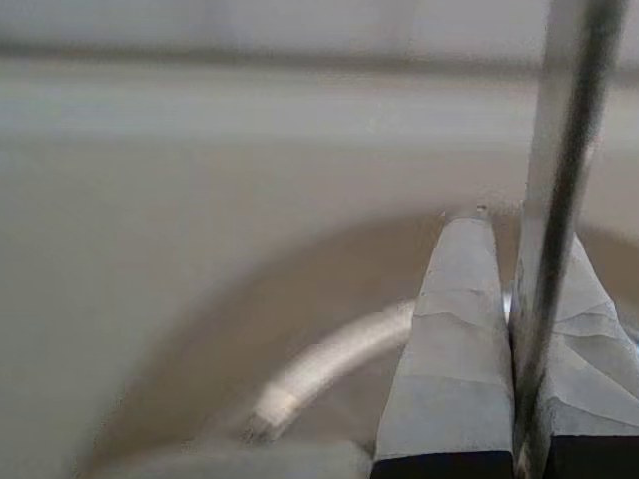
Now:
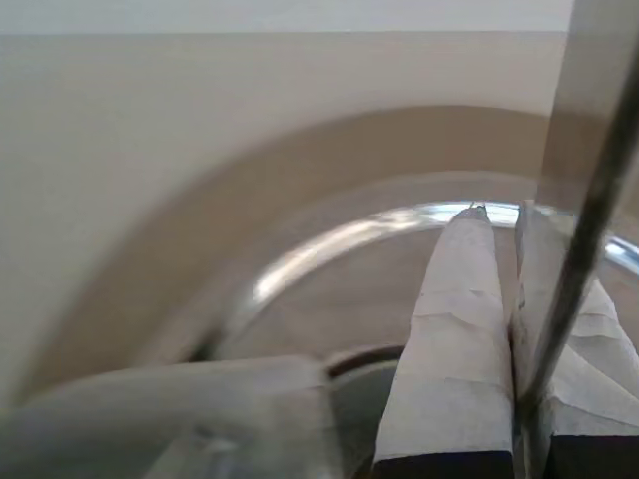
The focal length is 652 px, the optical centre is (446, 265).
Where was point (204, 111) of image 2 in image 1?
[247, 215]
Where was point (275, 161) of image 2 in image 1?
[313, 264]
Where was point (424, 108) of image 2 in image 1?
[452, 216]
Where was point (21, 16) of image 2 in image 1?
[82, 125]
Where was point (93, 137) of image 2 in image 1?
[143, 238]
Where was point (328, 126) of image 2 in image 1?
[363, 231]
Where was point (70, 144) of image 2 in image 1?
[121, 244]
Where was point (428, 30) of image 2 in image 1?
[454, 144]
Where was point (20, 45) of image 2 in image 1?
[78, 151]
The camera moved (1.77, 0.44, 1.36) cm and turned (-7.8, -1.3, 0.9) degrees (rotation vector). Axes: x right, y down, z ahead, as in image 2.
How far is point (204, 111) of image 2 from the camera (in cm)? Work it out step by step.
In image 1: (247, 215)
Lens distortion: small
With the camera's turn undone = (247, 215) rotated by (7.8, 1.3, -0.9) degrees = (258, 128)
Parallax in x = 258 - 204 = 54 px
Pixels from centre = 258 - 446 = -188 px
Depth = (focal length * move right - pixels from centre * move ahead) / parallax = (652 * 1.77 - (-188) * 1.36) / 54 = (1154.04 - (-255.68)) / 54 = 1409.72 / 54 = 26.1 cm
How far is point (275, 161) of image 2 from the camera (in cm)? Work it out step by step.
In image 1: (313, 264)
Lens distortion: small
With the camera's turn undone = (313, 264) rotated by (7.8, 1.3, -0.9) degrees = (326, 177)
Parallax in x = 326 - 275 = 51 px
Pixels from centre = 326 - 446 = -120 px
Depth = (focal length * move right - pixels from centre * move ahead) / parallax = (652 * 1.77 - (-120) * 1.36) / 51 = (1154.04 - (-163.2)) / 51 = 1317.24 / 51 = 25.8 cm
